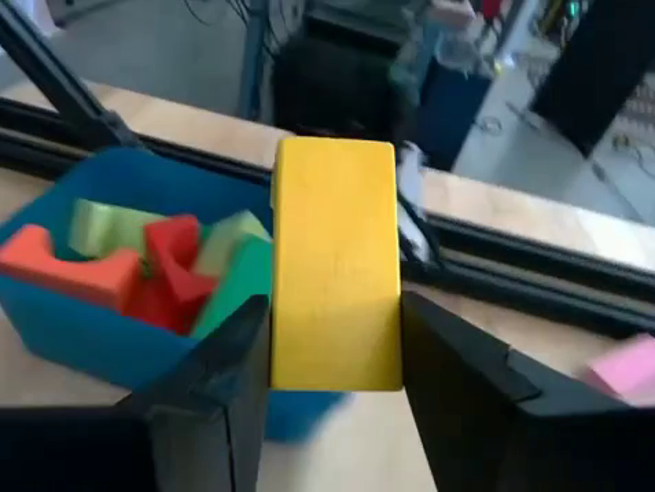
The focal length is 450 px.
Given the yellow bar block located at (x=337, y=265) and the teal tray, the farther one from the lens is the teal tray.
Measured from the camera, the pink block located at (x=635, y=367) is 284 mm away.
The yellow bar block located at (x=337, y=265) measures 29 mm across.
Judging from the image, the yellow bar block located at (x=337, y=265) is about 58 mm long.
The direct distance between the teal tray located at (x=72, y=347) and the yellow bar block located at (x=337, y=265) works out to 171 mm.
